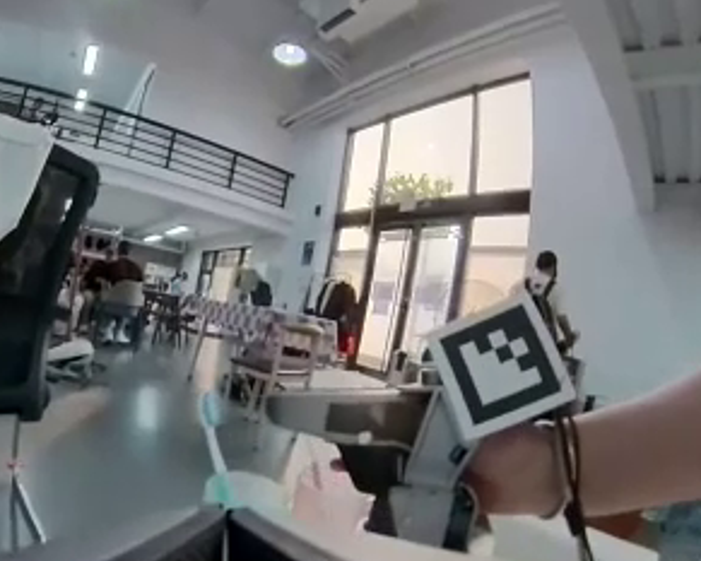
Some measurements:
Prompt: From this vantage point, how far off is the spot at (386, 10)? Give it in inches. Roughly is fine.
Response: 183 in

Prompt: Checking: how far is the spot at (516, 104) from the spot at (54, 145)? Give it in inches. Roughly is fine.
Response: 214 in

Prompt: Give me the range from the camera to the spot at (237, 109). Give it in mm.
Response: 6052 mm

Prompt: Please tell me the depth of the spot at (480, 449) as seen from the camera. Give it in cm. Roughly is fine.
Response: 20 cm

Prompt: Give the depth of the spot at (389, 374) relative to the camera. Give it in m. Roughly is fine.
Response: 4.69 m

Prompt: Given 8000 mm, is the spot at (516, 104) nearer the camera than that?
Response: yes

